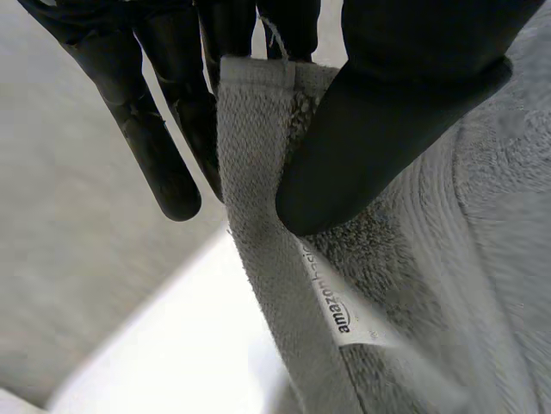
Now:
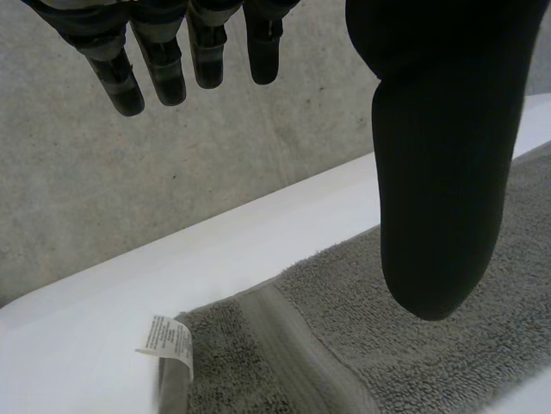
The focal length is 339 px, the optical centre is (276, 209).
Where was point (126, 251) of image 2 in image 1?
[144, 303]
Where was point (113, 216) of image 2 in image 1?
[117, 277]
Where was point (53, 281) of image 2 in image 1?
[86, 359]
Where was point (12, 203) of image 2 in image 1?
[11, 305]
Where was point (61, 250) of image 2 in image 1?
[80, 328]
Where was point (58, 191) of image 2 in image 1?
[51, 275]
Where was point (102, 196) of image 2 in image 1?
[98, 261]
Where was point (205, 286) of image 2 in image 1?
[243, 328]
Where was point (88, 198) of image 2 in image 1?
[85, 270]
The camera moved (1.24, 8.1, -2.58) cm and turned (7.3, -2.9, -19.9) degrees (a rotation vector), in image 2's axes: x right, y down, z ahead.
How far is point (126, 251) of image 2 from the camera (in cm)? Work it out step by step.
Same point in image 1: (144, 303)
Lens distortion: small
Without the rotation = (144, 303) rotated by (-7.3, 2.9, 19.9) degrees = (127, 299)
Parallax in y = 299 - 251 = 48 px
Pixels from centre = 299 - 209 = 90 px
Depth = (focal length * move down - pixels from centre * move ahead) / parallax = (339 * 8.1 - 90 * (-2.58)) / 48 = (2745.9 - (-232.2)) / 48 = 2978.1 / 48 = 62.0 cm
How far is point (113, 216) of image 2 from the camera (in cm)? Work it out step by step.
Same point in image 1: (117, 277)
Lens distortion: small
Without the rotation = (117, 277) rotated by (-7.3, 2.9, 19.9) degrees = (113, 264)
Parallax in y = 264 - 216 = 48 px
Pixels from centre = 264 - 209 = 55 px
Depth = (focal length * move down - pixels from centre * move ahead) / parallax = (339 * 8.1 - 55 * (-2.58)) / 48 = (2745.9 - (-141.9)) / 48 = 2887.8 / 48 = 60.2 cm
